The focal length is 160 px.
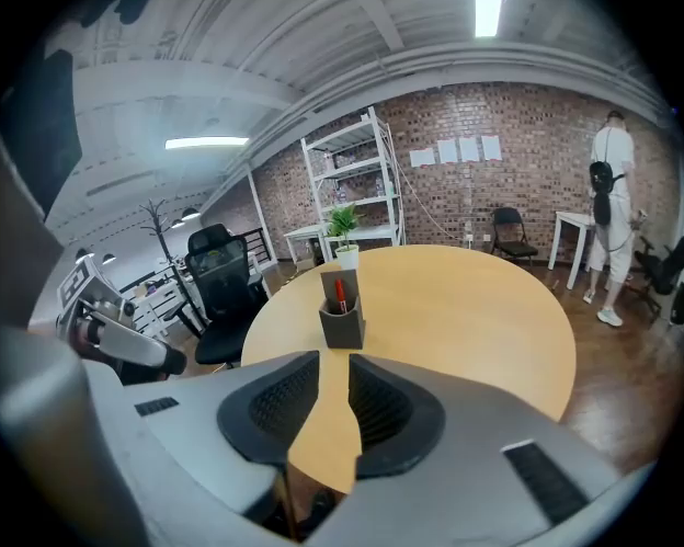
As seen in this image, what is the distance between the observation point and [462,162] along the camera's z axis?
4.356ft

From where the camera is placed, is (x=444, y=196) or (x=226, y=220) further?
(x=226, y=220)

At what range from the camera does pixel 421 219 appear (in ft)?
6.035

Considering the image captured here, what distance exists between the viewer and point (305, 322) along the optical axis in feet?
1.412

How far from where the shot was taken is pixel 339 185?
2130 millimetres

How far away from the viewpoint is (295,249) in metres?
2.991

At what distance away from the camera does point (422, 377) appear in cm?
7.1

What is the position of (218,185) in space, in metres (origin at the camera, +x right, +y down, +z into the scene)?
(-3.208, -2.298, 3.429)

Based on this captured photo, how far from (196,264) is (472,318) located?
4.562 ft

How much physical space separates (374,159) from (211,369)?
97.66 inches

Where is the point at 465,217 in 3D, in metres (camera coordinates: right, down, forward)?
(1.387, -0.633, 1.561)

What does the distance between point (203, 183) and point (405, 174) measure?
443.3 centimetres

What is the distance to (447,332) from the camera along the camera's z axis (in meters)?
0.291

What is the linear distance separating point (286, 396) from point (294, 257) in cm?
260.4

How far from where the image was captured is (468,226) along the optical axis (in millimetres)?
1579

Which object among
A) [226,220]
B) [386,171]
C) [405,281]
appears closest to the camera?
[405,281]

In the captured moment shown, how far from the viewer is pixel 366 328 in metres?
0.362

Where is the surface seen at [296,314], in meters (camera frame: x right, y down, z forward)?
(-0.137, 0.122, 0.479)

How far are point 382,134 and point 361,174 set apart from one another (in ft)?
1.832

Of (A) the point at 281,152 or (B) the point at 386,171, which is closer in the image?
(B) the point at 386,171

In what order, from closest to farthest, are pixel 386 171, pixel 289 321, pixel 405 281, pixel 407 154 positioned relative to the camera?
pixel 289 321 → pixel 405 281 → pixel 386 171 → pixel 407 154

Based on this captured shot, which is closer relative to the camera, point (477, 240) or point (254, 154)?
point (477, 240)

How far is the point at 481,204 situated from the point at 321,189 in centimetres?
206.4
